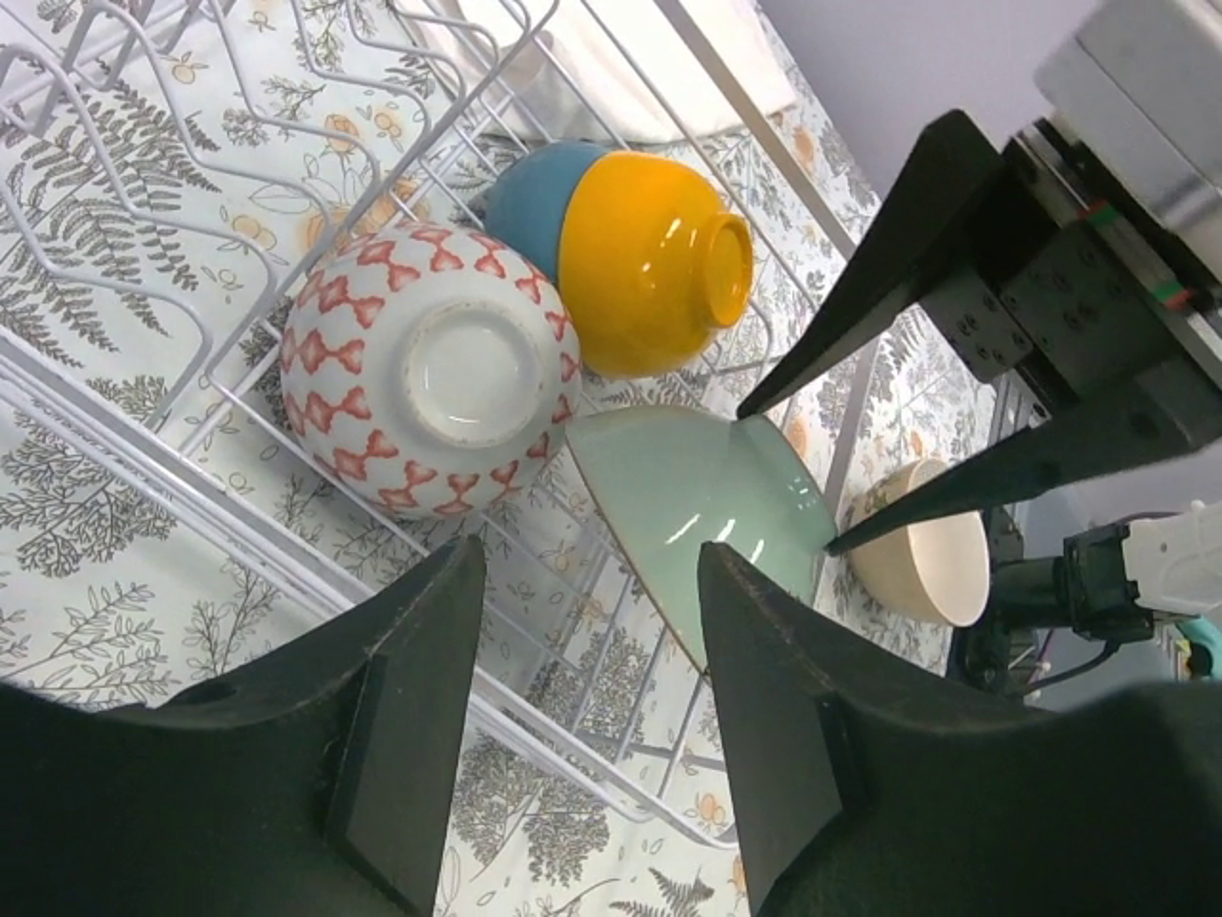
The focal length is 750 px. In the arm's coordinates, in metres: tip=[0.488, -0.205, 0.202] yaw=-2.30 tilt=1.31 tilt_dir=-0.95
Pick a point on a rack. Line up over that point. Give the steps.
Rack: at (69, 62)
Spot straight below the gripper: (286, 639)
Gap right in the picture ≈ -0.112 m
Gap up in the picture ≈ 0.198 m
Picture right, in the arm's axes = (cos(yaw), sin(yaw)) = (cos(-2.30), sin(-2.30)) = (-0.666, -0.746)
Picture up, in the arm's axes = (-sin(yaw), cos(yaw)) = (0.746, -0.666)
Move = gap right × picture right + gap up × picture up = -0.112 × (-0.666, -0.746) + 0.198 × (0.746, -0.666) = (0.222, -0.048) m
New position = tip + move = (0.488, -0.205) + (0.222, -0.048) = (0.710, -0.253) m
Distance to move = √(0.222² + (-0.048)²) = 0.227 m
Lined up before the move (within 0.02 m)? 0.227 ≥ 0.02, so no
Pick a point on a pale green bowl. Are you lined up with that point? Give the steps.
Pale green bowl: at (680, 478)
Spot straight below the gripper: (286, 639)
Gap right in the picture ≈ 0.073 m
Gap up in the picture ≈ 0.045 m
Picture right, in the arm's axes = (cos(yaw), sin(yaw)) = (cos(-2.30), sin(-2.30)) = (-0.666, -0.746)
Picture up, in the arm's axes = (-sin(yaw), cos(yaw)) = (0.746, -0.666)
Move = gap right × picture right + gap up × picture up = 0.073 × (-0.666, -0.746) + 0.045 × (0.746, -0.666) = (-0.015, -0.084) m
New position = tip + move = (0.488, -0.205) + (-0.015, -0.084) = (0.473, -0.289) m
Distance to move = √((-0.015)² + (-0.084)²) = 0.085 m
Lined up (within 0.02 m)? 0.085 ≥ 0.02, so no
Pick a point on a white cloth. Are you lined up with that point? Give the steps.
White cloth: at (575, 37)
Spot straight below the gripper: (286, 639)
Gap right in the picture ≈ 0.103 m
Gap up in the picture ≈ 0.353 m
Picture right, in the arm's axes = (cos(yaw), sin(yaw)) = (cos(-2.30), sin(-2.30)) = (-0.666, -0.746)
Picture up, in the arm's axes = (-sin(yaw), cos(yaw)) = (0.746, -0.666)
Move = gap right × picture right + gap up × picture up = 0.103 × (-0.666, -0.746) + 0.353 × (0.746, -0.666) = (0.195, -0.312) m
New position = tip + move = (0.488, -0.205) + (0.195, -0.312) = (0.683, -0.517) m
Distance to move = √(0.195² + (-0.312)²) = 0.368 m
Lined up (within 0.02 m)? 0.368 ≥ 0.02, so no
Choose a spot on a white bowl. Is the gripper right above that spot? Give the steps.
White bowl: at (430, 358)
Spot straight below the gripper: (286, 639)
Gap right in the picture ≈ 0.005 m
Gap up in the picture ≈ 0.083 m
Picture right, in the arm's axes = (cos(yaw), sin(yaw)) = (cos(-2.30), sin(-2.30)) = (-0.666, -0.746)
Picture up, in the arm's axes = (-sin(yaw), cos(yaw)) = (0.746, -0.666)
Move = gap right × picture right + gap up × picture up = 0.005 × (-0.666, -0.746) + 0.083 × (0.746, -0.666) = (0.059, -0.059) m
New position = tip + move = (0.488, -0.205) + (0.059, -0.059) = (0.547, -0.264) m
Distance to move = √(0.059² + (-0.059)²) = 0.083 m
Lined up (within 0.02 m)? 0.083 ≥ 0.02, so no
